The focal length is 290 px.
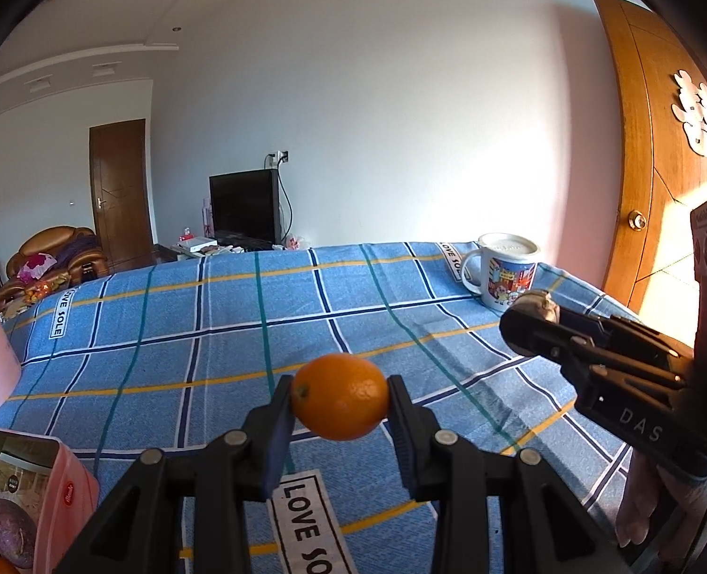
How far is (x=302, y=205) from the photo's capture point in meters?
1.61

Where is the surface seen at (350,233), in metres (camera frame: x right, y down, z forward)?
(-0.014, -0.277, 1.471)

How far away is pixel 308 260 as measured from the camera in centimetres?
39.2

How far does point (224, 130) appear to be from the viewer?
1863 millimetres

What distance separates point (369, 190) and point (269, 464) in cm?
136.2

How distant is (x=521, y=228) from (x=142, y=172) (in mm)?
4487

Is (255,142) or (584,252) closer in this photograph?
(584,252)

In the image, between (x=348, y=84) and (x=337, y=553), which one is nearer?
(x=337, y=553)

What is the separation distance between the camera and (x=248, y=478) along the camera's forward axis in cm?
6.0

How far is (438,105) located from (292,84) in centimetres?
90.8

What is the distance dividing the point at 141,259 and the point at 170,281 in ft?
13.53

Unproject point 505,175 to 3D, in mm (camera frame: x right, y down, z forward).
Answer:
(580, -436, 936)

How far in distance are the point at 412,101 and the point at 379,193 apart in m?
0.47

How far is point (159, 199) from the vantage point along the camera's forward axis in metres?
3.16

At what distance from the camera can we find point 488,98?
853 mm

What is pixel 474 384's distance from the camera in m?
0.23

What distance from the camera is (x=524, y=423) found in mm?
184

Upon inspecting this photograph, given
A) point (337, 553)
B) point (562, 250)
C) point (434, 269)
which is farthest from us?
point (562, 250)

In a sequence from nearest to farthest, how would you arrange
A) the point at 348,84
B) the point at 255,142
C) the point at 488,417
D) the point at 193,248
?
1. the point at 488,417
2. the point at 348,84
3. the point at 255,142
4. the point at 193,248

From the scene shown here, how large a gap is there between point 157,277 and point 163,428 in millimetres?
231

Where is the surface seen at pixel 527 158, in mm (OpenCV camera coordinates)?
(649, -492, 857)

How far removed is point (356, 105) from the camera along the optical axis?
120.2 cm

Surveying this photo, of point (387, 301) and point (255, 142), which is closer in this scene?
point (387, 301)
